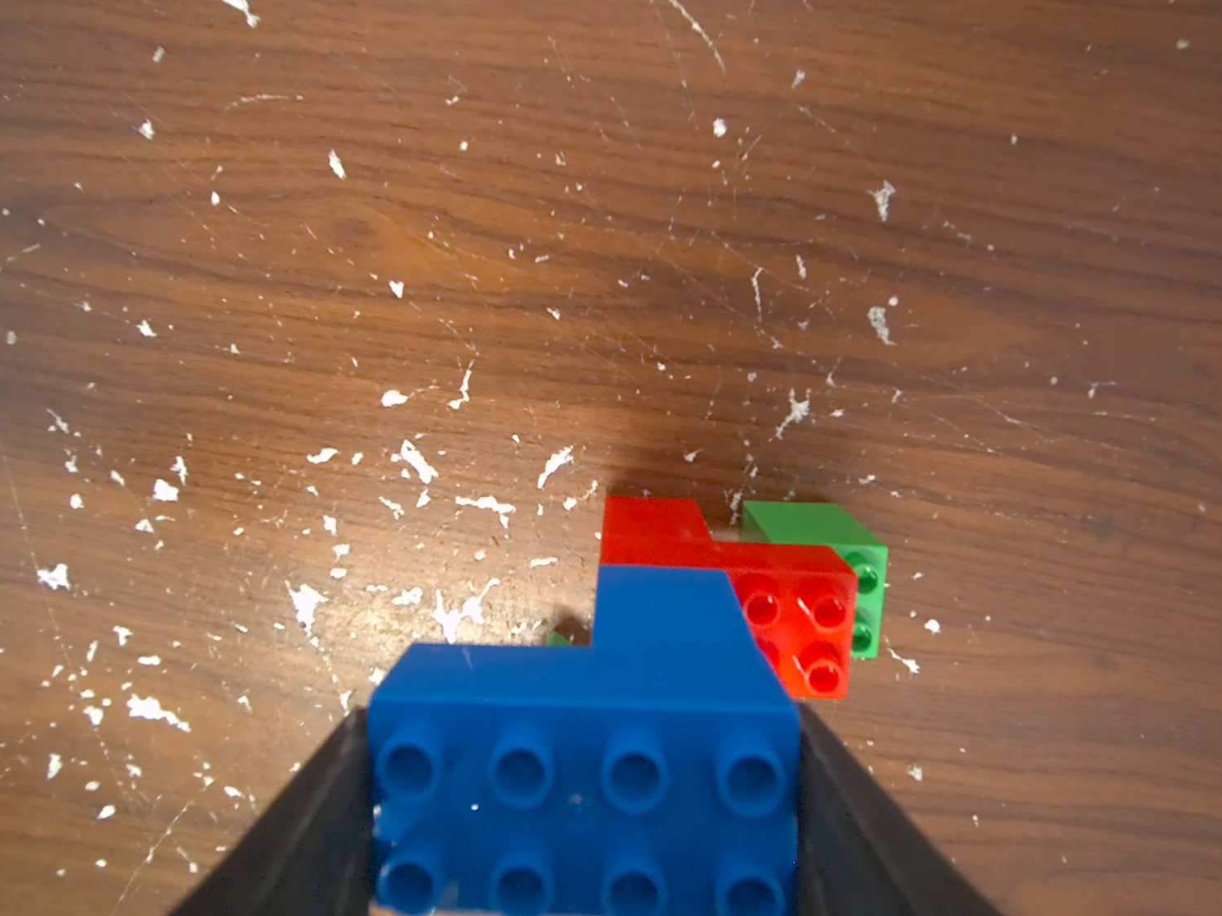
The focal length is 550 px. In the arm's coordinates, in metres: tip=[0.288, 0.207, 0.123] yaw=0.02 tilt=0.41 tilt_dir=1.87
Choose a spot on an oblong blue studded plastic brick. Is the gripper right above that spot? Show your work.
Oblong blue studded plastic brick: pixel (522, 751)
Going straight down, the gripper lands at: (567, 744)
Offset right in the picture ≈ -0.004 m
Offset up in the picture ≈ 0.009 m
Picture right, in the arm's axes = (cos(yaw), sin(yaw)) = (cos(0.02), sin(0.02)) = (1.000, 0.020)
Picture up, in the arm's axes = (-sin(yaw), cos(yaw)) = (-0.020, 1.000)
Move = offset right × picture right + offset up × picture up = -0.004 × (1.000, 0.020) + 0.009 × (-0.020, 1.000) = (-0.004, 0.009) m
New position = tip + move = (0.288, 0.207) + (-0.004, 0.009) = (0.284, 0.216) m
Length of the move = √((-0.004)² + 0.009²) = 0.010 m
Lined up (within 0.02 m)? 0.010 < 0.02, so yes
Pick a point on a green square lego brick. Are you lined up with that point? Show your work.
Green square lego brick: pixel (774, 522)
Going straight down, the gripper lands at: (567, 744)
Offset right in the picture ≈ 0.056 m
Offset up in the picture ≈ 0.018 m
Picture right, in the arm's axes = (cos(yaw), sin(yaw)) = (cos(0.02), sin(0.02)) = (1.000, 0.020)
Picture up, in the arm's axes = (-sin(yaw), cos(yaw)) = (-0.020, 1.000)
Move = offset right × picture right + offset up × picture up = 0.056 × (1.000, 0.020) + 0.018 × (-0.020, 1.000) = (0.056, 0.019) m
New position = tip + move = (0.288, 0.207) + (0.056, 0.019) = (0.344, 0.226) m
Length of the move = √(0.056² + 0.019²) = 0.059 m
Lined up (within 0.02 m)? 0.059 ≥ 0.02, so no
